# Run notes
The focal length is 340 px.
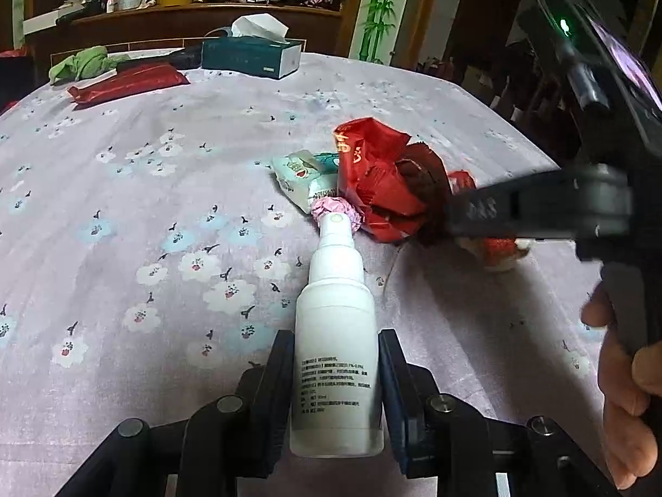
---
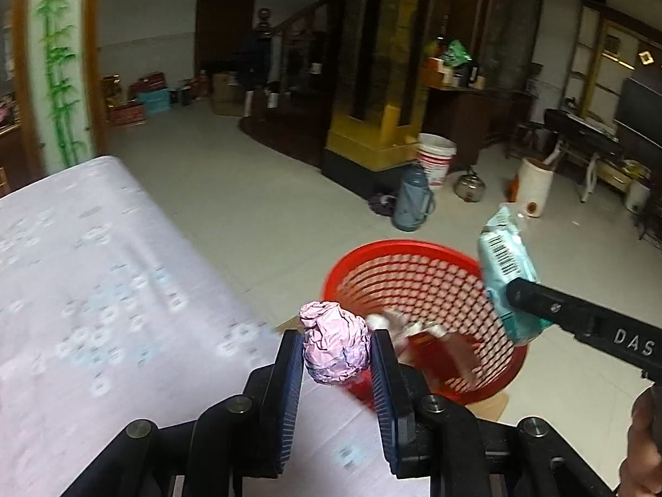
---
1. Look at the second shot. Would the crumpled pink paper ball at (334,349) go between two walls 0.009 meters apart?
no
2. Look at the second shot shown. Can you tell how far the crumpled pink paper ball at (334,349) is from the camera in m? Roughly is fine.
0.11
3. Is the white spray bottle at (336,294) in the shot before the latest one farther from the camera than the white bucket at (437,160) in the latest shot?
no
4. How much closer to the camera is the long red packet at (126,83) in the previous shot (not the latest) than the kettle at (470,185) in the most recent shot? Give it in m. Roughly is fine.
1.93
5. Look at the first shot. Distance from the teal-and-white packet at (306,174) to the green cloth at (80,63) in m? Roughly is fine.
0.51
